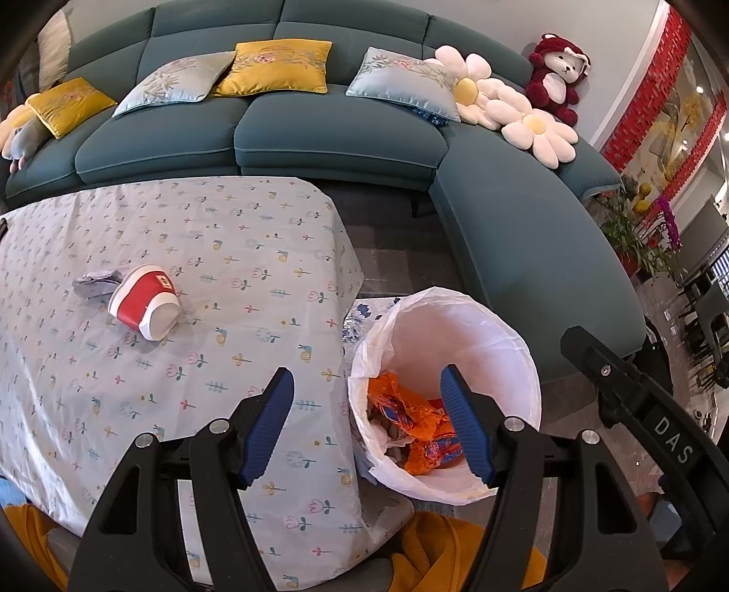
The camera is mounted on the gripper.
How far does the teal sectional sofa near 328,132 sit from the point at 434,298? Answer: approx. 68.3 centimeters
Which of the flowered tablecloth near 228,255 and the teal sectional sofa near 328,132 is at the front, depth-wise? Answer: the flowered tablecloth
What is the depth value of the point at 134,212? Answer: approx. 34.3 centimeters
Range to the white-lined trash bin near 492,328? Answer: approx. 35.9 centimeters
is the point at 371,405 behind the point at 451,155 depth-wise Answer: no
